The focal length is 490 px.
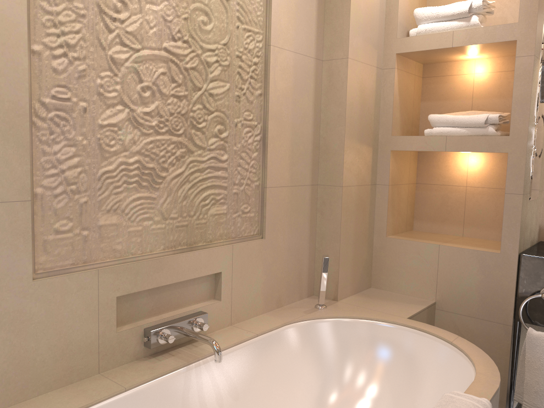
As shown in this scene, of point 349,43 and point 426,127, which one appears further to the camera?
point 426,127

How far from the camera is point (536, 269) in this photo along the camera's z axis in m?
2.28

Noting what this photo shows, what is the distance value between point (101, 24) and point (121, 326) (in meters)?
1.03

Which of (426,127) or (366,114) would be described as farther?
(426,127)

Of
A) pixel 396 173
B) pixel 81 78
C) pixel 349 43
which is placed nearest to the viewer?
pixel 81 78

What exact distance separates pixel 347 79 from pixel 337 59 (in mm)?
122

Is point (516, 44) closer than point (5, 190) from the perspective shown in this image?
No

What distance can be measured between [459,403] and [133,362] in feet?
3.59

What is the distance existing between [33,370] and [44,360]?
0.13 feet

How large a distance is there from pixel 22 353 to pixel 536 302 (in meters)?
2.15

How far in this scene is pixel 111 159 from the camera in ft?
5.40

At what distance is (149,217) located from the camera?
178 cm

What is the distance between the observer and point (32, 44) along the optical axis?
1413 millimetres

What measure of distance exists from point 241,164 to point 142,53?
64 centimetres

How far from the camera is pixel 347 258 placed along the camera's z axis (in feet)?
8.50

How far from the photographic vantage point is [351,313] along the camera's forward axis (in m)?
2.36

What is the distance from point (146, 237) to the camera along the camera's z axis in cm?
178

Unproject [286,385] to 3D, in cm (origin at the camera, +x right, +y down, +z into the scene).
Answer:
(6, 78, 210)

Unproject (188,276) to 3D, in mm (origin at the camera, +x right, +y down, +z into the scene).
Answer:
(-329, 285, 1923)

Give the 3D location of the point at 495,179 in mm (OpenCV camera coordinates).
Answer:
(1246, -137, 2717)

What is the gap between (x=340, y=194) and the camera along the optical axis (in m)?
2.49

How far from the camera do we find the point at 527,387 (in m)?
2.24

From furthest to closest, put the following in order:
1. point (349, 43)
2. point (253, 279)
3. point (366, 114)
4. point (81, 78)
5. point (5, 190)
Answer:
point (366, 114), point (349, 43), point (253, 279), point (81, 78), point (5, 190)
